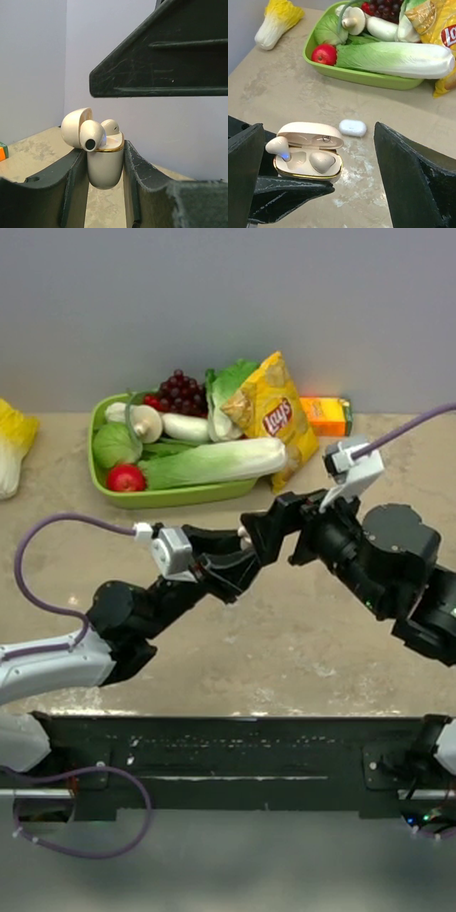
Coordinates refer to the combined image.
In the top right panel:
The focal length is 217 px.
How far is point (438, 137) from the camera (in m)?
0.478
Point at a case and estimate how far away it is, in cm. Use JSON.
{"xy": [303, 157], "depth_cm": 16.9}
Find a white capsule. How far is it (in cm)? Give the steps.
Location: (352, 128)
Endpoints: (338, 126), (366, 129)
Size in pixels = sqrt((366 - 338)**2 + (129 - 126)**2) = 28 px
True size ~ 6.7 cm
Distance = focal length * true size / size in pixels = 217 * 6.7 / 28 = 51.9 cm
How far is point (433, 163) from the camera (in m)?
0.077
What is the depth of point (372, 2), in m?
0.598
